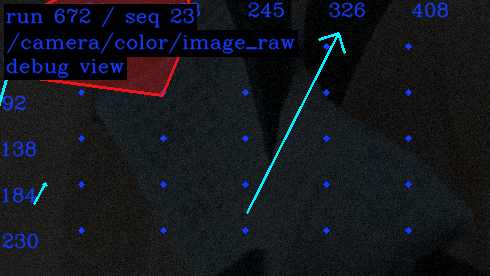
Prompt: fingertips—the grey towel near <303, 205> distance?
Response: 2.2 cm

